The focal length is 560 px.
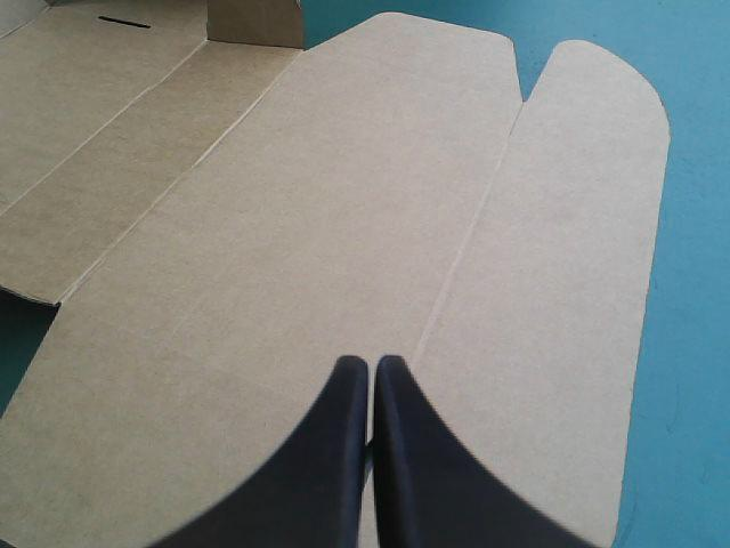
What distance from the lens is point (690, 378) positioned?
274 mm

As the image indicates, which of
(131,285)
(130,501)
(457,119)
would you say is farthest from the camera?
(457,119)

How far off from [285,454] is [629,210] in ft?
1.054

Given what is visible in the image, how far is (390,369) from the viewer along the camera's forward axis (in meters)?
0.111

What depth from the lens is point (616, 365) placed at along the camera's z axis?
0.278m

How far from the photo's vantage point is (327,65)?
455mm

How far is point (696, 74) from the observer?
1.442ft

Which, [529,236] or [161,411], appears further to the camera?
[529,236]

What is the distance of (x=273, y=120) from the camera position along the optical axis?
16.09 inches

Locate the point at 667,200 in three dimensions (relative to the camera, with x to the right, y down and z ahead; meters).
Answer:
(0.189, -0.029, 0.353)

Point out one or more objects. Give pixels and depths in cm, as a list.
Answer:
- lid (343,194): 35.8 cm

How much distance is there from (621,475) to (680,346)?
0.262 feet

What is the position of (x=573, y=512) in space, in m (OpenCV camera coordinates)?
(0.087, 0.109, 0.235)

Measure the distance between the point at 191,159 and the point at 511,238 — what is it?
21.6 cm

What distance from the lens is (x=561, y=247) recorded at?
0.328 metres

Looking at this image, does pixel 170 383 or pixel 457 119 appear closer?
pixel 170 383

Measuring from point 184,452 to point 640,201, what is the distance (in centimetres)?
29.5

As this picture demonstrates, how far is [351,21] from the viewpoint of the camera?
50.2cm
